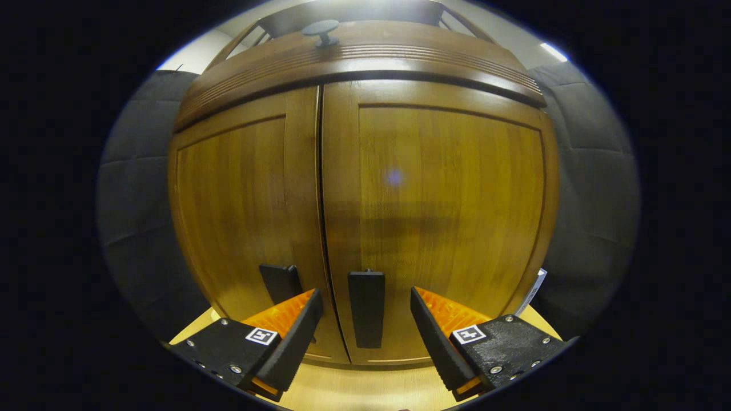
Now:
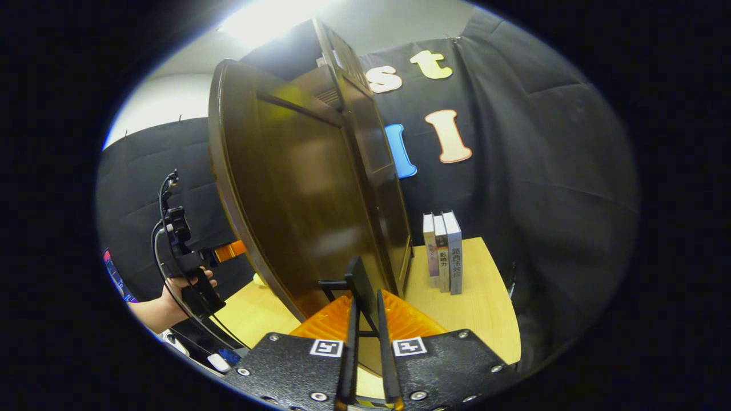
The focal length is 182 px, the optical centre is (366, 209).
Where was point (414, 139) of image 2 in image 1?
hidden
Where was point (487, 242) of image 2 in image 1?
hidden
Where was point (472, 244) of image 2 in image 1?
hidden
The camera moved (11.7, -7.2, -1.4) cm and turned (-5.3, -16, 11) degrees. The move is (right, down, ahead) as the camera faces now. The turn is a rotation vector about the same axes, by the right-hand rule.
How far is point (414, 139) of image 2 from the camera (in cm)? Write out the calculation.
Match in image 1: hidden, so can't triangulate
Estimated depth ≈ 76.3 cm
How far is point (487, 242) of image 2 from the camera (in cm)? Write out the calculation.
Match in image 1: hidden, so can't triangulate
Estimated depth ≈ 76.1 cm
